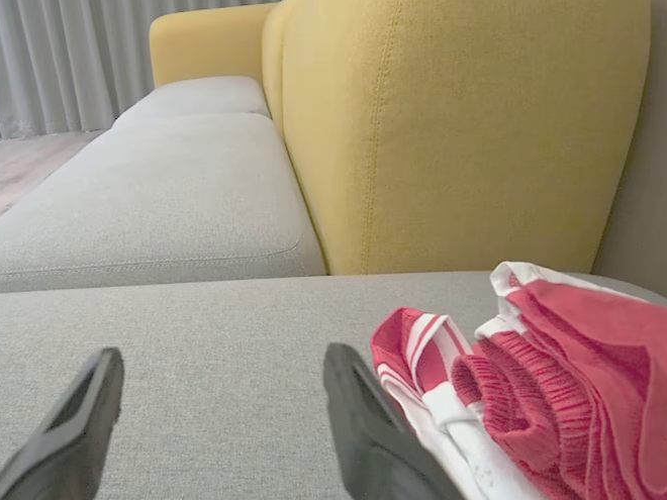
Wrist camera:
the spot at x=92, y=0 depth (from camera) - 334 centimetres
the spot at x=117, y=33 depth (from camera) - 344 centimetres
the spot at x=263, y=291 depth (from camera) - 48 centimetres
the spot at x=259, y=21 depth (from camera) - 270 centimetres
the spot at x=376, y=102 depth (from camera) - 59 centimetres
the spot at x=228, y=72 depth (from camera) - 279 centimetres
